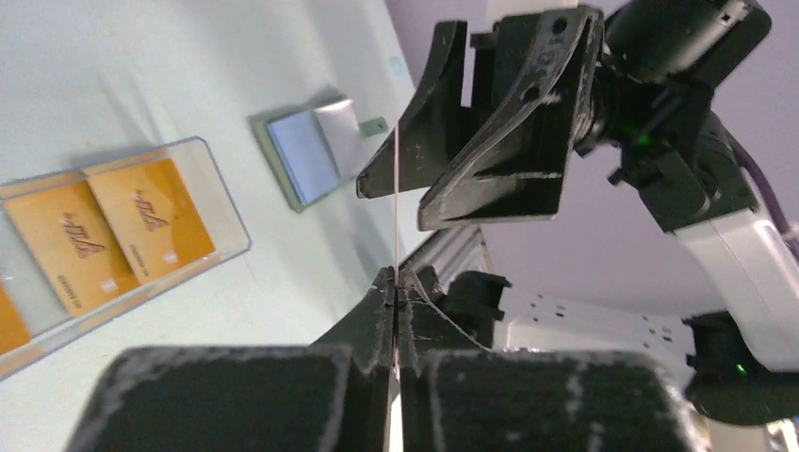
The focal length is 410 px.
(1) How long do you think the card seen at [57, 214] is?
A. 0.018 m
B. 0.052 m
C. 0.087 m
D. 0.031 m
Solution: C
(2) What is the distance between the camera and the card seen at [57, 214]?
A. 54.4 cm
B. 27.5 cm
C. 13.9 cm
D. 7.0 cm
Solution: B
